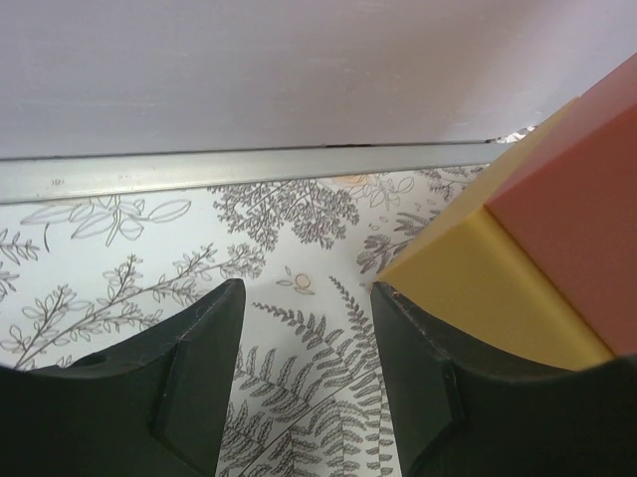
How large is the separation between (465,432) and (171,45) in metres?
0.167

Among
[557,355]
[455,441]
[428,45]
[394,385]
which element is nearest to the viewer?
[455,441]

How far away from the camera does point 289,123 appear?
0.228 metres

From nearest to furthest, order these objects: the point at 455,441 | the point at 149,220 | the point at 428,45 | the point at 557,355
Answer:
1. the point at 455,441
2. the point at 557,355
3. the point at 149,220
4. the point at 428,45

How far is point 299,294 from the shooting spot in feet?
0.598

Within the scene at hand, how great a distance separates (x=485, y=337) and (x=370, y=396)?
0.056m

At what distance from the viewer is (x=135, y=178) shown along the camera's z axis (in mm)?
192

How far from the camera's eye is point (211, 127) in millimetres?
204

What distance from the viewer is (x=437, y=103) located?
0.278 meters

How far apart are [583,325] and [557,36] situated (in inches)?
9.38

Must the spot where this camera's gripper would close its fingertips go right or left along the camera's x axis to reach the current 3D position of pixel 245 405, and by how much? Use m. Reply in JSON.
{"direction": "left", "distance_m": 0.024}

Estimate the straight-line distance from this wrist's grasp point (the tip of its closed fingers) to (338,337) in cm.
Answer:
4.3

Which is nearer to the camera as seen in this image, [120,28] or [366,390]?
[120,28]

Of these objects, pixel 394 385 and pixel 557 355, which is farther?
pixel 557 355

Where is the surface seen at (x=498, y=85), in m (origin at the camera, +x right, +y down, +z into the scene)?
(0.143, -0.119, 0.295)

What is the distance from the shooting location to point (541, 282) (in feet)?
0.446

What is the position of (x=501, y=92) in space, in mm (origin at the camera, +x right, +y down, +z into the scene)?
(151, -118, 306)

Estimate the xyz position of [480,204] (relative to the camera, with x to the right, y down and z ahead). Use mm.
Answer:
(63, -14, 145)

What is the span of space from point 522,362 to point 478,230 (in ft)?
0.248

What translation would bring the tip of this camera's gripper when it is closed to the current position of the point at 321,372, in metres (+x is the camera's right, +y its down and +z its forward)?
(0.006, 0.039, 0.020)

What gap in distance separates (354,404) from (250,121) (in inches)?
6.00

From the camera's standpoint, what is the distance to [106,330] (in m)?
0.140

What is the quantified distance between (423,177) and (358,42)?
10.4 centimetres

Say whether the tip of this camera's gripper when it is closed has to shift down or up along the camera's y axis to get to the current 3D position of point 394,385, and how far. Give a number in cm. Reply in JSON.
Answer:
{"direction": "down", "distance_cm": 2.2}

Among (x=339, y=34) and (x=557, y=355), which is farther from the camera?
(x=339, y=34)

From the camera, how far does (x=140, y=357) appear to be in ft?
0.249

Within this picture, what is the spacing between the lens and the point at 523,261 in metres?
0.137
